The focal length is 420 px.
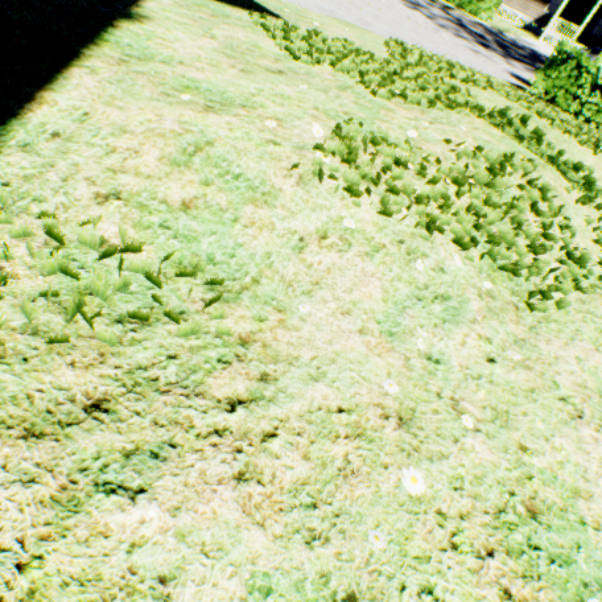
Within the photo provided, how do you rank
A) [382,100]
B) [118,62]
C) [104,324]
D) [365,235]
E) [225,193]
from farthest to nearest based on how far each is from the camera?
[382,100], [118,62], [365,235], [225,193], [104,324]

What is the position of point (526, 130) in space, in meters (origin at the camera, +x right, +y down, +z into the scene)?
(2.20, -1.69, 4.04)

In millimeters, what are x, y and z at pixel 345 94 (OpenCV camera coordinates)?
(414, -1958, 3834)

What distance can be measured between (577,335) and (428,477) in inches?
80.8

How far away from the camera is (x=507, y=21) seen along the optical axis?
41.9 metres

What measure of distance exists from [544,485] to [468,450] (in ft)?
1.27

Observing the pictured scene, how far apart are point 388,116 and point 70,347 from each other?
340 cm

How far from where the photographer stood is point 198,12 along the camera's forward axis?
404cm

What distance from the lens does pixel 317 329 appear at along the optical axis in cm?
214

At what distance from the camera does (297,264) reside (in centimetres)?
229

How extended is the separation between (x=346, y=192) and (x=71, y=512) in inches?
78.8

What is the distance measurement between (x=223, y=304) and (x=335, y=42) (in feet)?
14.1

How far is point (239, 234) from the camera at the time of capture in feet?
7.36

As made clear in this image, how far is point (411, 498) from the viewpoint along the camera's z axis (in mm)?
1678

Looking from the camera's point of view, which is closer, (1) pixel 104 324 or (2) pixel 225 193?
(1) pixel 104 324

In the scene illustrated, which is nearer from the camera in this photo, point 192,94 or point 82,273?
point 82,273

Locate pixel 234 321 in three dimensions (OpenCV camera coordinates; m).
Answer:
(-0.31, 0.09, 1.96)

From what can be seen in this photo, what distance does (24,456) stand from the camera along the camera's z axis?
1.27 meters

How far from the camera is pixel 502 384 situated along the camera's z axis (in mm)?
2422

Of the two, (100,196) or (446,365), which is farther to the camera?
(446,365)

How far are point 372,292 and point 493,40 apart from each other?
2994cm

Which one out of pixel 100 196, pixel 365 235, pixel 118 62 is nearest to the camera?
pixel 100 196

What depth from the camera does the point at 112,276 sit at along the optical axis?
188 cm
